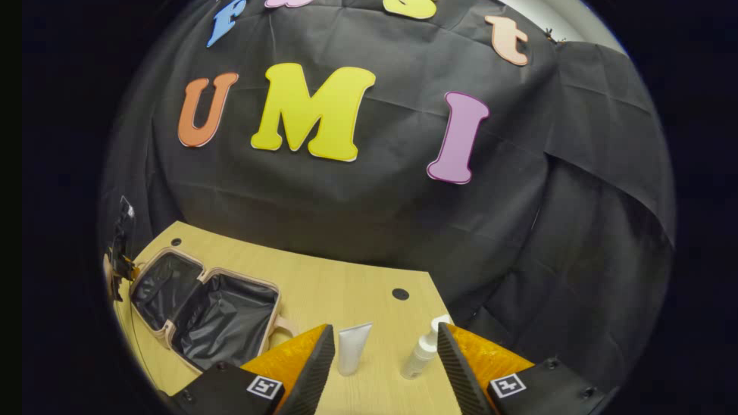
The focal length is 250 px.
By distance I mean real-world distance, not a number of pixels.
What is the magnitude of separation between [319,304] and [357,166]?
18.14 inches

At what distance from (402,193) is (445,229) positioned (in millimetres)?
214

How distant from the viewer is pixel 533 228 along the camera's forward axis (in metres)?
0.851

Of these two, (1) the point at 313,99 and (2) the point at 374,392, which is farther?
(1) the point at 313,99

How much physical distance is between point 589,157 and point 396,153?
689 millimetres

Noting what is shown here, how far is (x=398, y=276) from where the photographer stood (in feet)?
2.680

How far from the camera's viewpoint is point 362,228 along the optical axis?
2.671 feet

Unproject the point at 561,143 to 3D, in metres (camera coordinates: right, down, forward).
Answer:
(0.721, -0.312, 0.715)

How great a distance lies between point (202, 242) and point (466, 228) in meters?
0.946

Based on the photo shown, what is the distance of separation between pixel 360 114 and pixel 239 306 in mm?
673

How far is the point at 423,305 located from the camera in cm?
68.7

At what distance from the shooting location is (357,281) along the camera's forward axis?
745 millimetres

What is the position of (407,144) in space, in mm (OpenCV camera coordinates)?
(112, -219, 723)

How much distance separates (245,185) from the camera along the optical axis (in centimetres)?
74.6

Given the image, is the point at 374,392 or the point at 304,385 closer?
the point at 304,385

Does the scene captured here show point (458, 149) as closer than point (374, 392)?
No

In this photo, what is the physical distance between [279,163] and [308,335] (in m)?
0.700

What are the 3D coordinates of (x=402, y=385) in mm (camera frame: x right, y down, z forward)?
(65, 416, 389)

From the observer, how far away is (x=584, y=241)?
62.1 centimetres

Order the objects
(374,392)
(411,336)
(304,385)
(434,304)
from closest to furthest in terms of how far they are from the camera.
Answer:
1. (304,385)
2. (374,392)
3. (411,336)
4. (434,304)

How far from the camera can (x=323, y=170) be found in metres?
0.748

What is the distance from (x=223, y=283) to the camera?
21.33 inches

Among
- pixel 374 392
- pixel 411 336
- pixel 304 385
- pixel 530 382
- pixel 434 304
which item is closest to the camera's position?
pixel 530 382
